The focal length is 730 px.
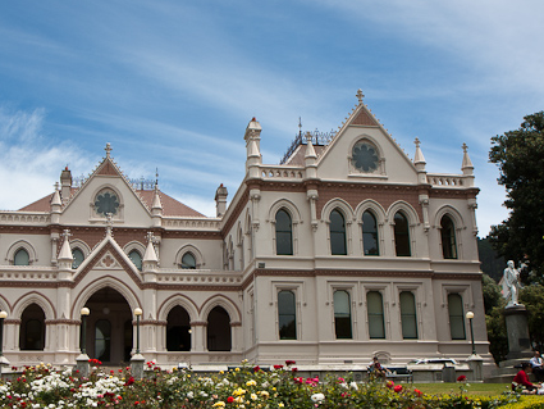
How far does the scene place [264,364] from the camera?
115ft

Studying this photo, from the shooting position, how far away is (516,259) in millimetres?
44133

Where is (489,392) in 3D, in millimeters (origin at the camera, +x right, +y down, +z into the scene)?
(6234, 5416, 21304)

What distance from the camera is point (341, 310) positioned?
37444 millimetres

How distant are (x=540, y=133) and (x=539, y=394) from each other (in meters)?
27.6

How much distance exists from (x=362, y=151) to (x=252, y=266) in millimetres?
8807

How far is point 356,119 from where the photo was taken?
40.6 m

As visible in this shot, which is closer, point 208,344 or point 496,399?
point 496,399

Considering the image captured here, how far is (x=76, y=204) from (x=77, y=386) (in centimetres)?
2602

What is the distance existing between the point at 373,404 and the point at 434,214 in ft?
89.7

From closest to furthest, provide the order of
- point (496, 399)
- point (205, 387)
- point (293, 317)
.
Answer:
point (496, 399) < point (205, 387) < point (293, 317)

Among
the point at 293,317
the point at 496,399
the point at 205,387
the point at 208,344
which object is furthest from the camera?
the point at 208,344

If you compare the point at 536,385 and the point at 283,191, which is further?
the point at 283,191

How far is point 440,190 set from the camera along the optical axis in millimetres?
41009

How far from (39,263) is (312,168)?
17.6 metres

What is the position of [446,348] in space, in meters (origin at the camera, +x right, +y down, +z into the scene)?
(8.96, 7.42, 38.23)

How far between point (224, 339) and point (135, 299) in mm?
7431

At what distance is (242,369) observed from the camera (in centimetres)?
1841

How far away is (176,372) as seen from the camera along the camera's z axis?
19.5 meters

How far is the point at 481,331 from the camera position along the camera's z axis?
39153mm

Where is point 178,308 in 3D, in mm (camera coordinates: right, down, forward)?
(-5545, 6156, 42915)

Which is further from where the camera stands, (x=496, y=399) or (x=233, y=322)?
(x=233, y=322)

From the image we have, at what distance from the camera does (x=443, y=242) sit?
40812mm
